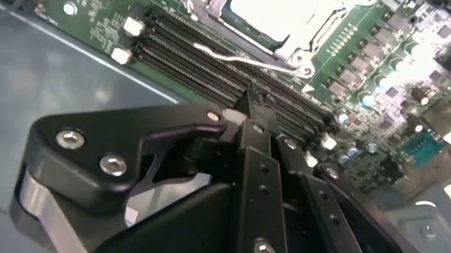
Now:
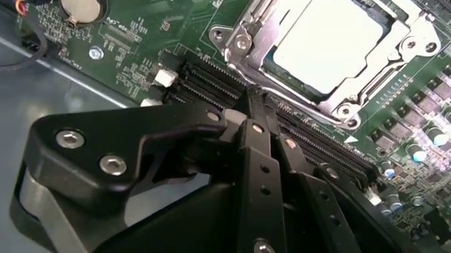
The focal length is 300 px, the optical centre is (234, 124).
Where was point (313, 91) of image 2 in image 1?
[269, 41]
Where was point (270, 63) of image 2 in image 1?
[228, 13]
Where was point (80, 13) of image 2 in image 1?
out of view
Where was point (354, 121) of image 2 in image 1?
[309, 70]
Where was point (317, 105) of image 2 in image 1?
[273, 53]
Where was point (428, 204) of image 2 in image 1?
[382, 151]
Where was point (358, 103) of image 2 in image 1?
[310, 50]
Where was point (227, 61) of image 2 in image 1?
[190, 13]
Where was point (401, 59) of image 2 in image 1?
[344, 8]
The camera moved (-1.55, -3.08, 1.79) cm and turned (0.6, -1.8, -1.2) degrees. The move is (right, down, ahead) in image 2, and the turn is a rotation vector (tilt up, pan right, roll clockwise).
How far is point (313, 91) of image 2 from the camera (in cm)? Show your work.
Match in image 1: (269, 41)
Lens distortion: small
Corrected for the turn = (269, 41) rotated by (-0.6, 1.8, 1.2) degrees = (280, 45)
Shift in y = 45 - 91 = -46 px
Pixels from centre = 45 - 124 = -79 px
Depth = (focal length * move down - pixels from centre * move ahead) / shift = (300 * (-3.08) - (-79) * 1.79) / (-46) = (-924 - (-141.41)) / (-46) = -782.59 / (-46) = 17.0 cm
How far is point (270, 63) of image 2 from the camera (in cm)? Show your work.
Match in image 1: (228, 13)
Lens distortion: small
Corrected for the turn = (228, 13) rotated by (-0.6, 1.8, 1.2) degrees = (240, 17)
Shift in y = 17 - 63 = -46 px
Pixels from centre = 17 - 124 = -107 px
Depth = (focal length * move down - pixels from centre * move ahead) / shift = (300 * (-3.08) - (-107) * 1.79) / (-46) = (-924 - (-191.53)) / (-46) = -732.47 / (-46) = 15.9 cm
